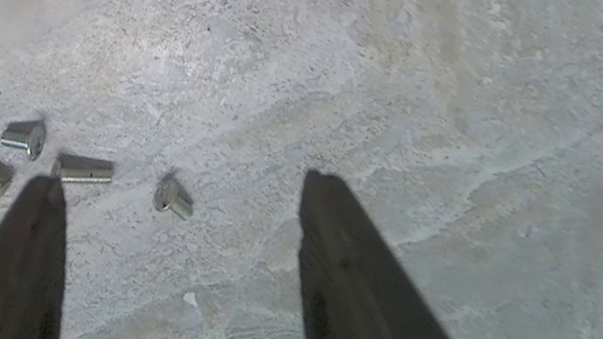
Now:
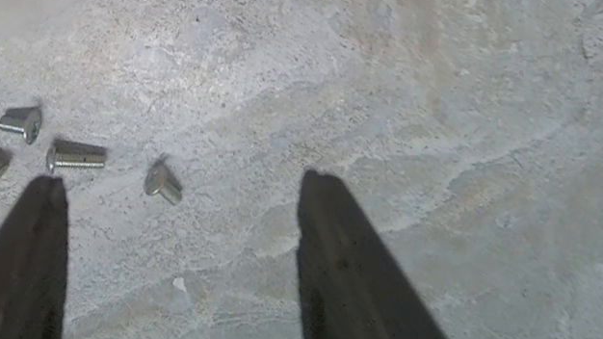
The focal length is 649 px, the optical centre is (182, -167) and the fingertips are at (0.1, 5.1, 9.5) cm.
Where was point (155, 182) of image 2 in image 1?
[165, 196]
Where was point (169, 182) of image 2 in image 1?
[179, 196]
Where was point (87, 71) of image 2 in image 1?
[92, 83]
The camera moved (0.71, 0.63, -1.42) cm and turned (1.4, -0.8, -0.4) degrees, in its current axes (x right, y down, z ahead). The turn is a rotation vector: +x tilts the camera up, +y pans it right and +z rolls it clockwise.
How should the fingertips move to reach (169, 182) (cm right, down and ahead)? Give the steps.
Match in image 1: (179, 196)
Lens distortion: small
With the camera's turn undone = (179, 196) rotated by (-1.4, 0.8, 0.4) degrees = (185, 217)
Disparity in y = 217 - 182 = 35 px
Pixels from centre = 217 - (-167) = 384 px
Depth = (focal length × move down - pixels from centre × move ahead) / disparity = (649 × 0.63 - 384 × (-1.42)) / 35 = (408.87 - (-545.28)) / 35 = 954.15 / 35 = 27.3 cm
Right of the camera ≈ -0.5 cm
Down from the camera ≈ 13.6 cm
From the fingertips = (right, down, depth) - fingertips = (-0.5, 13.6, 27.3) - (0.1, 5.1, 9.5) = (-0.6, 8.5, 17.8) cm
Between the fingers? no
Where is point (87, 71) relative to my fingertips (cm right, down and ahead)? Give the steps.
Match in image 1: (92, 83)
Lens distortion: small
With the camera's turn undone = (92, 83) rotated by (-1.4, 0.8, 0.4) degrees = (99, 100)
Disparity in y = 100 - 71 = 29 px
Pixels from centre = 100 - (-167) = 267 px
Depth = (focal length × move down - pixels from centre × move ahead) / disparity = (649 × 0.63 - 267 × (-1.42)) / 29 = (408.87 - (-379.14)) / 29 = 788.01 / 29 = 27.2 cm
Right of the camera ≈ -4.0 cm
Down from the camera ≈ 9.3 cm
From the fingertips = (right, down, depth) - fingertips = (-4.0, 9.3, 27.2) - (0.1, 5.1, 9.5) = (-4.1, 4.2, 17.7) cm
Between the fingers? no
